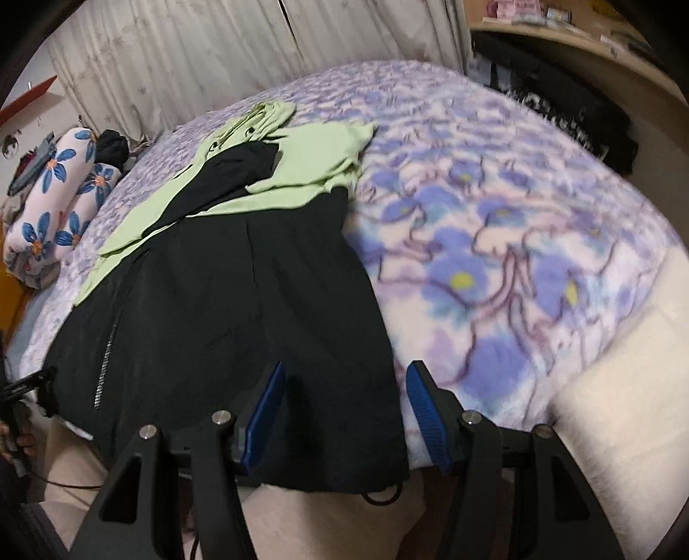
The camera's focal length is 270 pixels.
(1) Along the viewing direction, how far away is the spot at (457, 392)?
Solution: Around 11.9 cm.
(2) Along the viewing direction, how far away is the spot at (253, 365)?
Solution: Around 15.3 cm.
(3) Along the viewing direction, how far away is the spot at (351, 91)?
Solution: Around 57.5 cm.
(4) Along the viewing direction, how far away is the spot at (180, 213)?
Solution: Around 34.9 cm.
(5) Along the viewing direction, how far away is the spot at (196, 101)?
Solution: Around 104.8 cm.
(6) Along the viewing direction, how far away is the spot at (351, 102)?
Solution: Around 51.7 cm.
